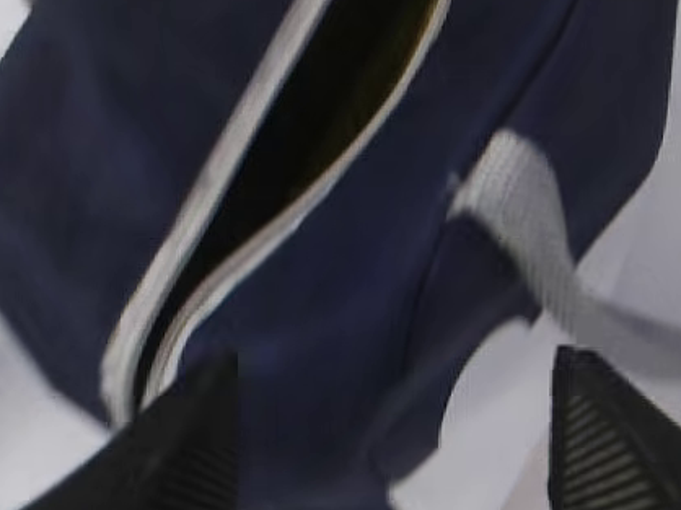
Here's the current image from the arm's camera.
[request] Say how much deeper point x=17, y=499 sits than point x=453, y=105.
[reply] Point x=17, y=499 sits 19.5 cm further back.
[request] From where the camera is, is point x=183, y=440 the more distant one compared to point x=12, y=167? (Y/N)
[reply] N
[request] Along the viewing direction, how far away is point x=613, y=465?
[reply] Maybe 9.1 cm.
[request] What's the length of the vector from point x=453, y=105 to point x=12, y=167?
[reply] Roughly 9.9 cm in a straight line.
